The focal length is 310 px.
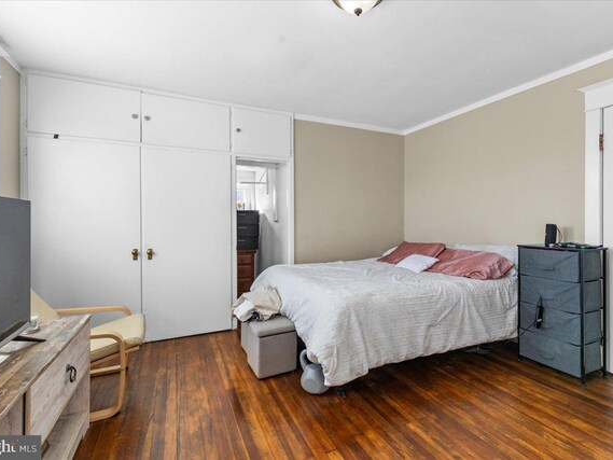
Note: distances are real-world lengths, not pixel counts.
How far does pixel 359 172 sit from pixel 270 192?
1301 millimetres

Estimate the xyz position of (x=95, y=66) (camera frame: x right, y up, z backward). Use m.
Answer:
(-1.84, 1.43, -2.72)

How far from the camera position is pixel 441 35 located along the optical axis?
2.21 metres

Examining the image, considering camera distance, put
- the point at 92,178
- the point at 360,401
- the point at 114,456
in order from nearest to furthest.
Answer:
the point at 114,456, the point at 360,401, the point at 92,178

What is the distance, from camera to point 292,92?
3235 millimetres

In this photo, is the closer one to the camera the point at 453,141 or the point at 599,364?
the point at 599,364

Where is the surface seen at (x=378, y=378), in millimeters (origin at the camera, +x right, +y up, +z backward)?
(570, -1168, -2405)

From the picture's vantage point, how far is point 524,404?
202 cm

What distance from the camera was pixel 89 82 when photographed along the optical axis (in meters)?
2.97

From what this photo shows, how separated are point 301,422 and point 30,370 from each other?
139 centimetres

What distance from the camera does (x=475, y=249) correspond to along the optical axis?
327 cm

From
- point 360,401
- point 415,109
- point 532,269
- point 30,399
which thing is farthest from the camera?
point 415,109

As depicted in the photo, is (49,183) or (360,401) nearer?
(360,401)

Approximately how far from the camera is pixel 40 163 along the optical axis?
112 inches

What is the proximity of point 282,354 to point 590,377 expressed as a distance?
2.39 m

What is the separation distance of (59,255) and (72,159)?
35.8 inches

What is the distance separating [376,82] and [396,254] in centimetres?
197

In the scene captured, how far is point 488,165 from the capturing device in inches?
133

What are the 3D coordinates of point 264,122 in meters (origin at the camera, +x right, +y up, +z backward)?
(-0.50, 1.30, -3.72)

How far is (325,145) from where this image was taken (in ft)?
13.4

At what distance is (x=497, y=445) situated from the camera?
1.65 m

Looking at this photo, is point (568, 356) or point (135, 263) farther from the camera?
point (135, 263)

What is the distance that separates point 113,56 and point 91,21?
48 cm
